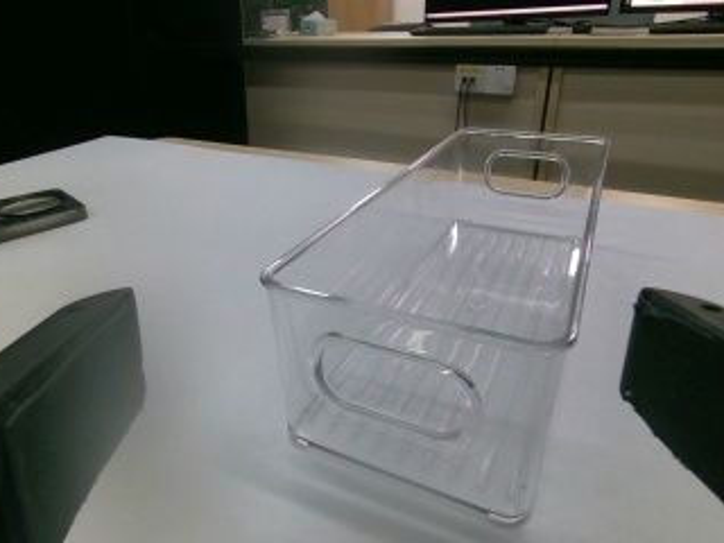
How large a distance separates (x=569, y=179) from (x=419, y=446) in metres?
0.241

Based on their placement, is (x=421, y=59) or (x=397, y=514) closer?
(x=397, y=514)

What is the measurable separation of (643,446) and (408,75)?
1.509 metres

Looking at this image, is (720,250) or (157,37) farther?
(157,37)

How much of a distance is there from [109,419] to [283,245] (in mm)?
295

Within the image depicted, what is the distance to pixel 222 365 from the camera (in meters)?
0.240

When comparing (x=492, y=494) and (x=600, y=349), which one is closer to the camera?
(x=492, y=494)

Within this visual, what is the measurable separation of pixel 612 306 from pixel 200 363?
22.7cm

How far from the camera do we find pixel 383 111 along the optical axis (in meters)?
1.634

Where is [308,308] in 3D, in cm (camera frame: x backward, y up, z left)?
(-16.1, -1.2, 1.8)

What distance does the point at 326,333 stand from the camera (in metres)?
0.160

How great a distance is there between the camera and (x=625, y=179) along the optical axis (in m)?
1.440

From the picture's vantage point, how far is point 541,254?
34.0 cm

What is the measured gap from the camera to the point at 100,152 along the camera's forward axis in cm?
61.9

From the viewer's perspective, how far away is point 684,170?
137.0 cm

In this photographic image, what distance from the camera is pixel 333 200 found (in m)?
0.446

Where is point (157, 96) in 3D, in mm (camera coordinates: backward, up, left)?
(-1554, 569, 664)

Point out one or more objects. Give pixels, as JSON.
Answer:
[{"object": "clear plastic bin", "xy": [446, 306]}]
